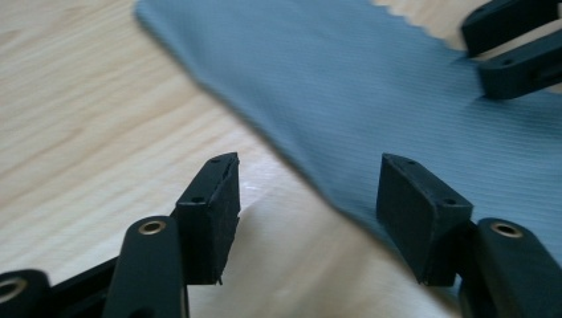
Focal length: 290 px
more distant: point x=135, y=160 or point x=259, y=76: point x=259, y=76
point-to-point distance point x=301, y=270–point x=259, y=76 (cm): 9.9
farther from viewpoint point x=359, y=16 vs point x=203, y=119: point x=359, y=16
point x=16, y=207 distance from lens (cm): 11.5
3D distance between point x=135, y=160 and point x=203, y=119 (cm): 3.5
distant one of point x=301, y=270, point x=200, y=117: point x=200, y=117
